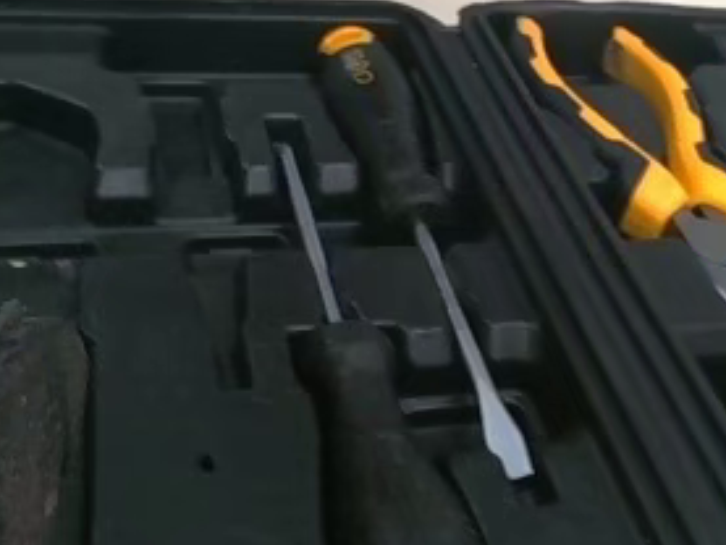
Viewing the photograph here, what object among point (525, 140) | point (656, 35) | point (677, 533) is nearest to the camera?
point (677, 533)

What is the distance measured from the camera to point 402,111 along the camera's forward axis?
0.904 ft

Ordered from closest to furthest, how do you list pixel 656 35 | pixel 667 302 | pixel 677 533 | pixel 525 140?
pixel 677 533, pixel 667 302, pixel 525 140, pixel 656 35

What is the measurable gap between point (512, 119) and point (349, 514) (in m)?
0.13

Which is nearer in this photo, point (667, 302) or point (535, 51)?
point (667, 302)

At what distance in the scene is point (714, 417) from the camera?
0.666 ft

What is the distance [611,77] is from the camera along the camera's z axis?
12.97 inches

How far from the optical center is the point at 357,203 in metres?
0.26

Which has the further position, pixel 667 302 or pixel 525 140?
pixel 525 140

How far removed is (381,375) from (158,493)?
5.0 cm

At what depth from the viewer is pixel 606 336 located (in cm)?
22.1

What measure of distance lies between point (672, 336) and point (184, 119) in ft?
0.47

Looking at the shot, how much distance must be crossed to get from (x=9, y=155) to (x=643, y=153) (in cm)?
16.5

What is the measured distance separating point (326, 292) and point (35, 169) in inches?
3.42

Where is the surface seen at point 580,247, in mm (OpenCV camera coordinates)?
(51, -6, 241)

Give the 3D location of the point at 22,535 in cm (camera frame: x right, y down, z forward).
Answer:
(-2.6, 2.0, 8.1)

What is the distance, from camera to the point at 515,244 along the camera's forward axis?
243 millimetres

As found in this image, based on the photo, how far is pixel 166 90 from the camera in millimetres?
292

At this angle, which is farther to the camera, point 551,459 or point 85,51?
point 85,51

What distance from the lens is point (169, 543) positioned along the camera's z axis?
0.579 ft

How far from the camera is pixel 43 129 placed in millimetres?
272

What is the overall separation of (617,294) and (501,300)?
1.01 inches

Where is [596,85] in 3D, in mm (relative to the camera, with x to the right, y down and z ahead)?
(75, -60, 327)
